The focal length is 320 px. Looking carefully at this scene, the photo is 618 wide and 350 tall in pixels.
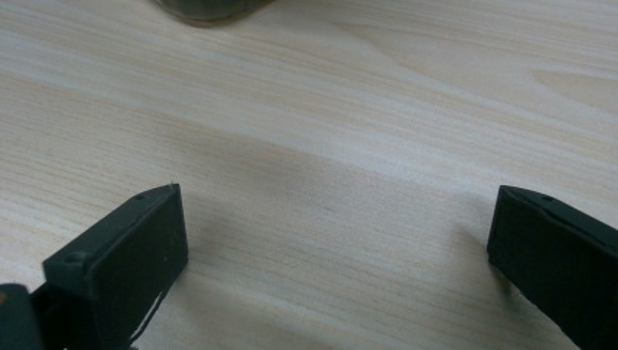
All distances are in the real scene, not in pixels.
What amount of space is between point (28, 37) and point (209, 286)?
14.3 cm

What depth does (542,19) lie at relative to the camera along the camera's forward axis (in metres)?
0.15

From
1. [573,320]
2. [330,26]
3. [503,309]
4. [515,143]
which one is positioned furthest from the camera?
[330,26]

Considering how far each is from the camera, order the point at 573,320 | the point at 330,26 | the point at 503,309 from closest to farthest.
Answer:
1. the point at 573,320
2. the point at 503,309
3. the point at 330,26

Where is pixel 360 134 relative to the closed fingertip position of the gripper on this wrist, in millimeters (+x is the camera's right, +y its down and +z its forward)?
(10, -21, 4)

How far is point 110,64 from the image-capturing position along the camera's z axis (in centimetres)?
13.3

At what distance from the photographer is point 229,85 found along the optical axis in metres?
0.13

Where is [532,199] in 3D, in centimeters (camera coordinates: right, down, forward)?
(5.2, 0.6, 7.2)

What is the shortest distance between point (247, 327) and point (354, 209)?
4.7cm

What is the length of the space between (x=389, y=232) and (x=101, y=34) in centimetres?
15.0

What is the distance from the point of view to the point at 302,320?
88 mm

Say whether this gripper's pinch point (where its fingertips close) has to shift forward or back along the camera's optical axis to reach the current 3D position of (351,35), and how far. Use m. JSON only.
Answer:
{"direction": "forward", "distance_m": 0.028}

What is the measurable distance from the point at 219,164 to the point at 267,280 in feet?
0.14

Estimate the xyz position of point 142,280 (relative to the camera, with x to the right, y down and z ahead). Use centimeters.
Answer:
(-3.4, 2.2, 6.5)

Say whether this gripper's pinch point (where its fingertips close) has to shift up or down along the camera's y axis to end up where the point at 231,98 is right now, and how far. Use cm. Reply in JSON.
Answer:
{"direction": "up", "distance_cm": 3.6}

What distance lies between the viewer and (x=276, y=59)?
134 mm

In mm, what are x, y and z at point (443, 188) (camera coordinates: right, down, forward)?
(45, 5, 106)

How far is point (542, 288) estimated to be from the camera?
0.07 metres

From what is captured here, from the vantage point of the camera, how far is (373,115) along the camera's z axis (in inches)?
4.70

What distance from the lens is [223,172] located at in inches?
4.31

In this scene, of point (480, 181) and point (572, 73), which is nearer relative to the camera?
point (480, 181)

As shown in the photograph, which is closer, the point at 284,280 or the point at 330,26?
the point at 284,280

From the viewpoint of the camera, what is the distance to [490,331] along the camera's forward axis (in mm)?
87

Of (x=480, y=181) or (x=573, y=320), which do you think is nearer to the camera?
(x=573, y=320)

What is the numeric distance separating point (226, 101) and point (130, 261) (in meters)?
0.08

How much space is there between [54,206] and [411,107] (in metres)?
0.13

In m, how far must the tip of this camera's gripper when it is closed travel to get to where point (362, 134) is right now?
0.02
